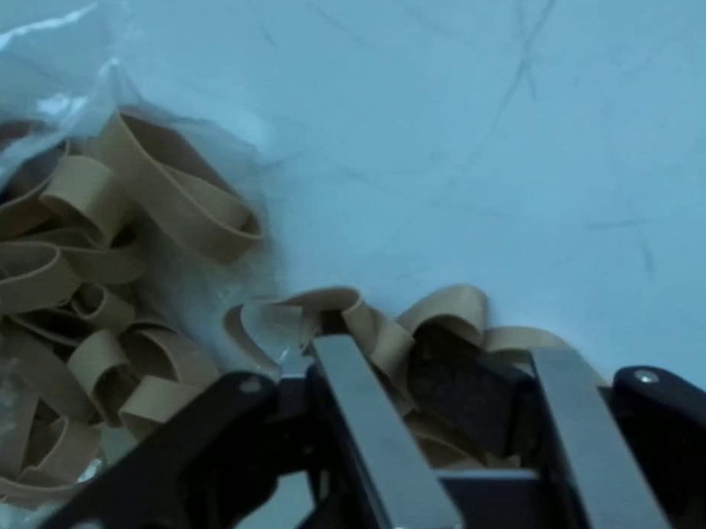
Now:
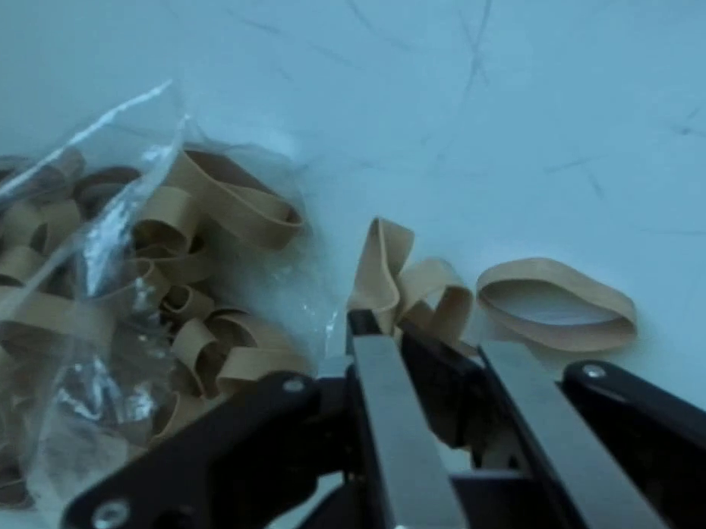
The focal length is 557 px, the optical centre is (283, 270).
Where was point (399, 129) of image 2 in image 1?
[404, 136]
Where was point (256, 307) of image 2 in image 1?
[189, 328]
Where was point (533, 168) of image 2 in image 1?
[568, 218]
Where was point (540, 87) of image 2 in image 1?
[601, 112]
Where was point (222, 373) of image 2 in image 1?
[127, 406]
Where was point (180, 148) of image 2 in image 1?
[114, 109]
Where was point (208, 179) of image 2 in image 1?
[144, 157]
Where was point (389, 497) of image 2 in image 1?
on the gripper
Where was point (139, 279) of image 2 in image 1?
[38, 268]
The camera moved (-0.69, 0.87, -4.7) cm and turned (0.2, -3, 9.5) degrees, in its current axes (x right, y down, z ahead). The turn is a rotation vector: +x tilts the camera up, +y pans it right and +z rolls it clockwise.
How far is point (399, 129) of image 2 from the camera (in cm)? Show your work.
Same point in image 1: (404, 136)
Lens distortion: small
Corrected for the turn = (404, 136) rotated by (-0.2, 3, -9.5) degrees = (411, 116)
Parallax in y = 116 - 129 = -13 px
Pixels from centre = 116 - 270 = -154 px
Depth = (focal length * move down - pixels from centre * move ahead) / parallax = (557 * 0.87 - (-154) * (-4.7)) / (-13) = (484.59 - 723.8) / (-13) = -239.21 / (-13) = 18.4 cm
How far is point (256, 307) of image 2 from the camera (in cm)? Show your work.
Same point in image 1: (189, 328)
Lens distortion: small
Corrected for the turn = (189, 328) rotated by (-0.2, 3, -9.5) degrees = (230, 342)
Parallax in y = 342 - 307 = 35 px
Pixels from centre = 342 - 270 = 72 px
Depth = (focal length * move down - pixels from centre * move ahead) / parallax = (557 * 0.87 - 72 * (-4.7)) / 35 = (484.59 - (-338.4)) / 35 = 822.99 / 35 = 23.5 cm
